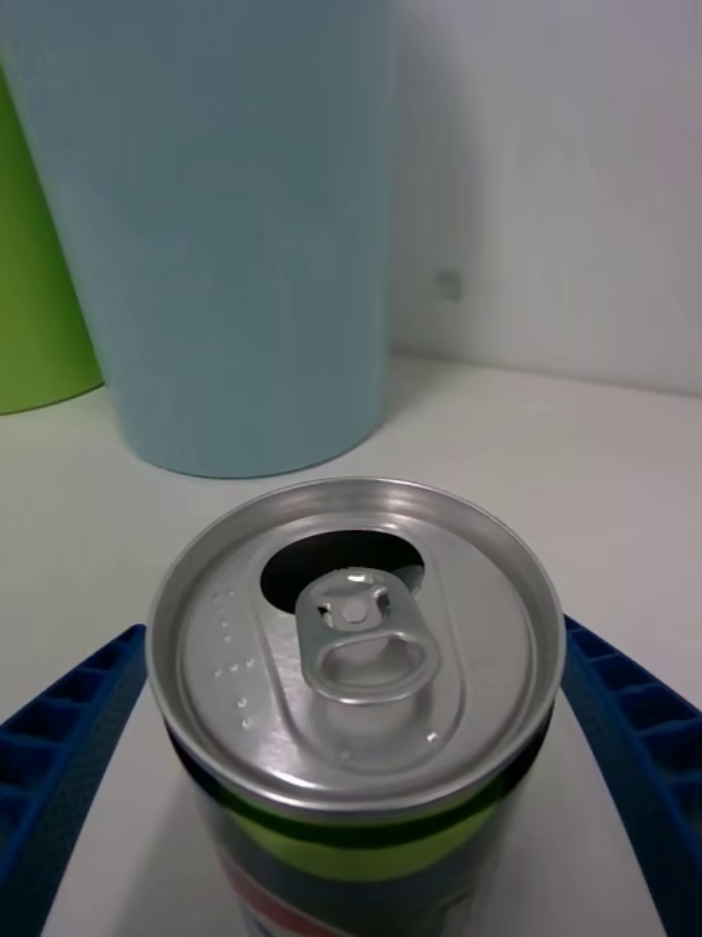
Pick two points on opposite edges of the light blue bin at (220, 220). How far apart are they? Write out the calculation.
Physical size ≈ 13.5 cm
Edges: (60, 238), (386, 238)
Apparent size = 386 - 60 = 326 px
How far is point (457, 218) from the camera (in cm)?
32.0
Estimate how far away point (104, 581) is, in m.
0.22
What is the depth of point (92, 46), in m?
0.17
